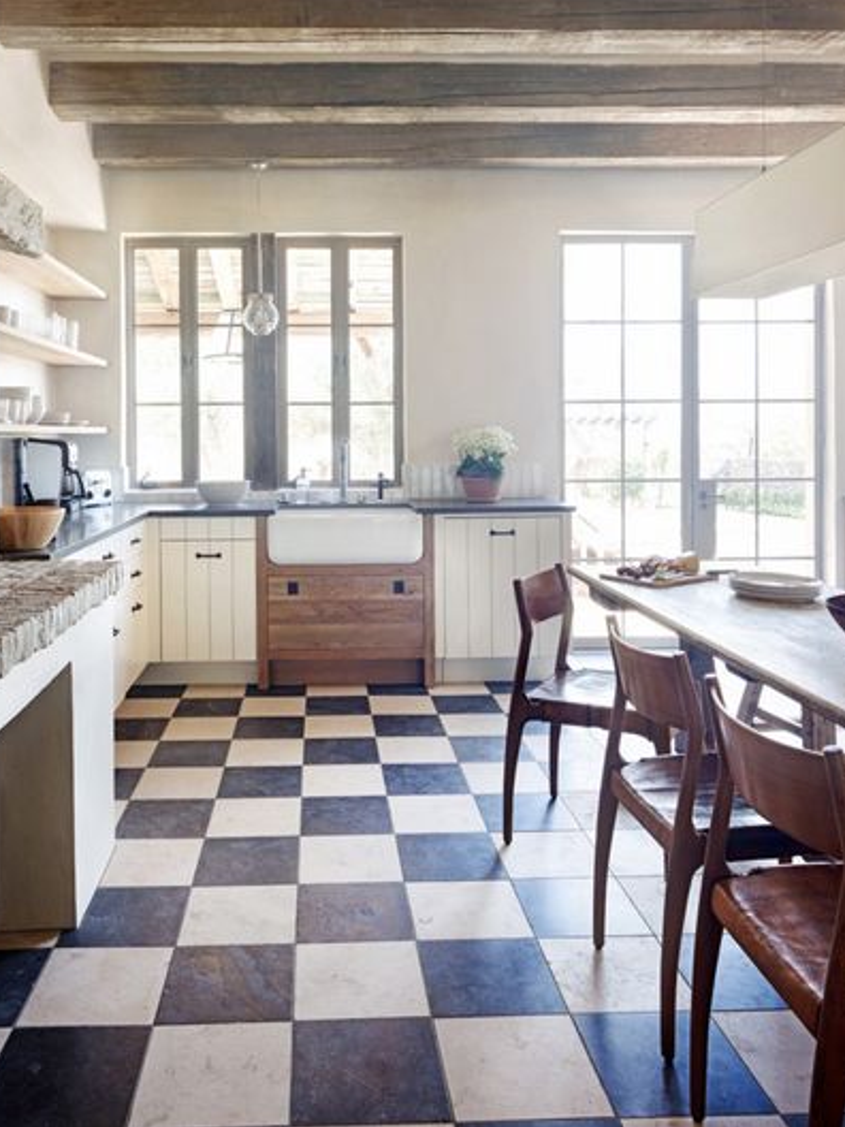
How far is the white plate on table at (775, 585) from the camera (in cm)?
246.9
